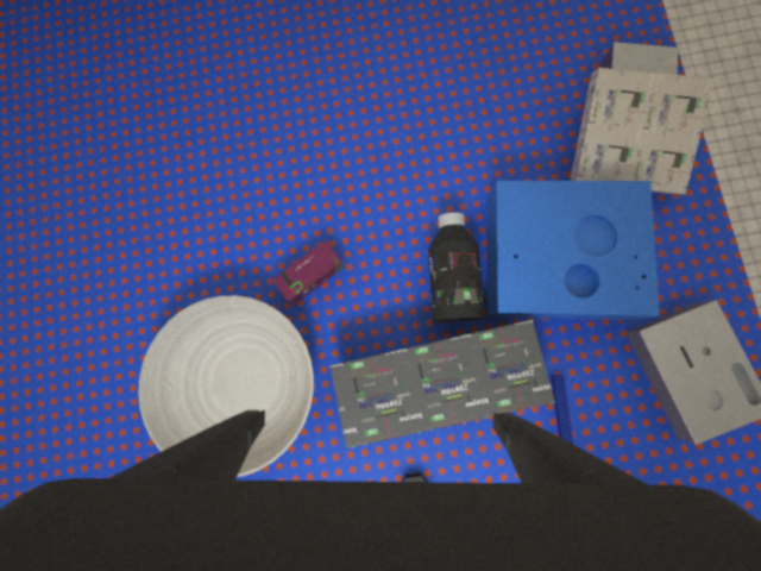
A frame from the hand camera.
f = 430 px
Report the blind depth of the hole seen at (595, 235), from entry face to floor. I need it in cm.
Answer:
0.6
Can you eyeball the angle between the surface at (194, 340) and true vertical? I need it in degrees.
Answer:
43
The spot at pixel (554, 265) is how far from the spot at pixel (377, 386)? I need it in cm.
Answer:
22.5
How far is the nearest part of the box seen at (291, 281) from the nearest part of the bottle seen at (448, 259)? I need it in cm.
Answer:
10.1
